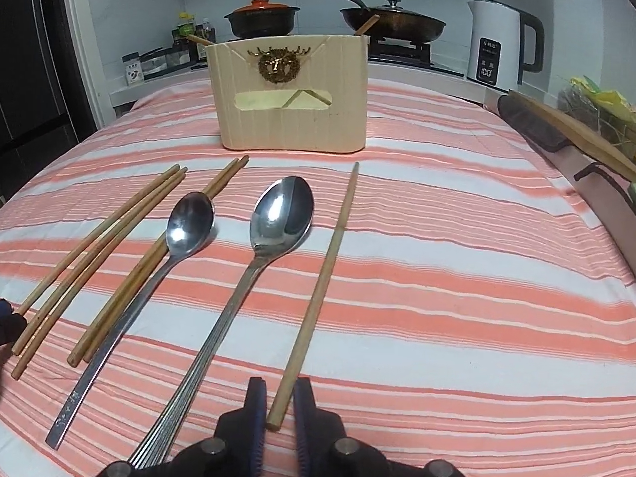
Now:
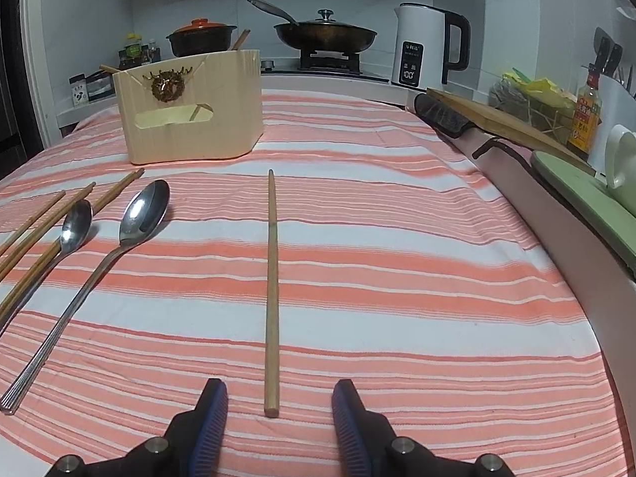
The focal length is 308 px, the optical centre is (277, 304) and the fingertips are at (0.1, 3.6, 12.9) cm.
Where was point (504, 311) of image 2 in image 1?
[617, 352]
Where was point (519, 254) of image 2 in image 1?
[624, 292]
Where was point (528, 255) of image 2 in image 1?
[629, 293]
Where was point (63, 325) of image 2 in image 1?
[207, 362]
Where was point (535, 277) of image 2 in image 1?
out of view
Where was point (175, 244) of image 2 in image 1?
[332, 259]
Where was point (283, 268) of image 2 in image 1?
[439, 295]
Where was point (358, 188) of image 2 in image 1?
[488, 206]
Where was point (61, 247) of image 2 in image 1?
[169, 248]
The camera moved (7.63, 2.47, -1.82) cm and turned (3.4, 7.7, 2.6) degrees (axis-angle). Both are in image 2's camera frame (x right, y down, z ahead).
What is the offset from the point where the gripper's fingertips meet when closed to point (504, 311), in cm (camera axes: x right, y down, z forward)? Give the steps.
Same point in image 1: (617, 352)
Lens distortion: too large to triangulate
Depth ≈ 14.9 cm
Right of the camera ≈ 13.7 cm
Down from the camera ≈ 0.4 cm
From the fingertips = (right, down, depth) − fingertips = (13.7, 0.4, 14.9) − (0.1, 3.6, 12.9) = (13.6, -3.2, 2.0) cm
Is that point where the fingertips would close? no
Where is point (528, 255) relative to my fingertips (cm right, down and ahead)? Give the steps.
Same point in image 1: (629, 293)
Lens distortion: large, but it mostly cancels out here
With the camera's turn undone = (629, 293) rotated by (-3.4, -7.7, -2.6) degrees = (545, 298)
Parallax in y = 298 − 255 = 43 px
Pixels from centre = 298 − 304 = -6 px
Depth = (focal length × move down − pixels from centre × move ahead) ÷ parallax = (308 × 2.47 − (-6) × (-1.82)) ÷ 43 = (760.76 − 10.92) ÷ 43 = 749.84 ÷ 43 = 17.4 cm
Right of the camera ≈ 19.0 cm
Down from the camera ≈ -3.7 cm
From the fingertips = (right, down, depth) − fingertips = (19.0, -3.7, 17.4) − (0.1, 3.6, 12.9) = (18.9, -7.3, 4.5) cm
Is that point where the fingertips would close? no
